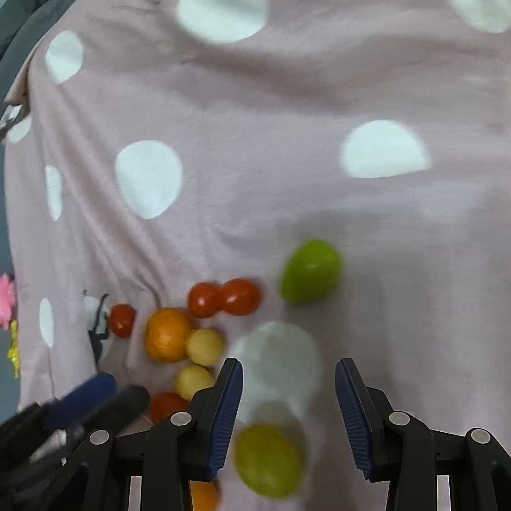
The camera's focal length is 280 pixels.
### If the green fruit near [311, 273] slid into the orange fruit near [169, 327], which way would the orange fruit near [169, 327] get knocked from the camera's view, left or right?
left

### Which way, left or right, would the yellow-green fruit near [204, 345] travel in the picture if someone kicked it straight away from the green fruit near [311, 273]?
left

